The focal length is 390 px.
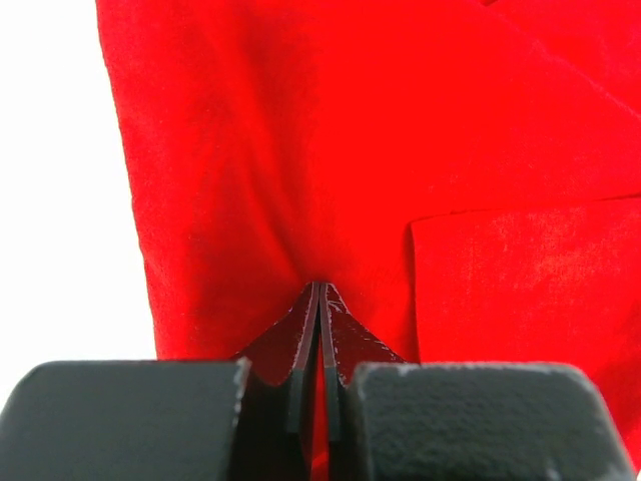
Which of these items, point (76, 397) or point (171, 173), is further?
point (171, 173)

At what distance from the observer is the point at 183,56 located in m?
0.121

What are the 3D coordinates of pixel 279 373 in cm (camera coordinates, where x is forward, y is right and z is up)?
(6.7, -0.6, -2.2)

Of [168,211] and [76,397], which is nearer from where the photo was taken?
[76,397]

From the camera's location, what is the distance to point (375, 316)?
139 mm

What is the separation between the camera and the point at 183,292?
0.133 m

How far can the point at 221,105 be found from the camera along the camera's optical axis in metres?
0.124

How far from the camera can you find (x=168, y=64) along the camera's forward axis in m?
0.121

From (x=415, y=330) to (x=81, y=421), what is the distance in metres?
0.127

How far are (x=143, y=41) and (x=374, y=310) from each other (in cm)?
11.7

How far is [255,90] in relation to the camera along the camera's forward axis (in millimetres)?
126

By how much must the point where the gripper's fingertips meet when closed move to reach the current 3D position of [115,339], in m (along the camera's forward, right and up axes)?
(0.000, -0.075, -0.018)

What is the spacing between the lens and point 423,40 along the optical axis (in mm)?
127

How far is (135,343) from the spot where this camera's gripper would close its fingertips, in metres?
0.071

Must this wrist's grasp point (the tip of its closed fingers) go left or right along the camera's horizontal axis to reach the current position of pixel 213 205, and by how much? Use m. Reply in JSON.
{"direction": "left", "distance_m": 0.031}

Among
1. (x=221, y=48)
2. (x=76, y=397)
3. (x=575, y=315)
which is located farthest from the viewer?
(x=575, y=315)

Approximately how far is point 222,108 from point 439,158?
0.246 feet

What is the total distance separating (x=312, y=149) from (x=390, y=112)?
0.030 m

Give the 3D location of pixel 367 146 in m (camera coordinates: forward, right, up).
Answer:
(0.130, 0.018, 0.035)

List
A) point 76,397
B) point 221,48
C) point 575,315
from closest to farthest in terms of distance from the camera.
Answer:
point 76,397 < point 221,48 < point 575,315

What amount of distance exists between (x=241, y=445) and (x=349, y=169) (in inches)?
4.27

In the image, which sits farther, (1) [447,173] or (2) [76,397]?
(1) [447,173]

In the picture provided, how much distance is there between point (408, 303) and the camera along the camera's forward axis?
140 millimetres

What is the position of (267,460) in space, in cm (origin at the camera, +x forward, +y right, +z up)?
(4.4, -0.5, -2.4)

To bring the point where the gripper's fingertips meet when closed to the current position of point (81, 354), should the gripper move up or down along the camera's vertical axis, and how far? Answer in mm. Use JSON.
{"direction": "down", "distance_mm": 24}

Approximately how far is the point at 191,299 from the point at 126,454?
0.361 ft

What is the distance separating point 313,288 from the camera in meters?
0.134
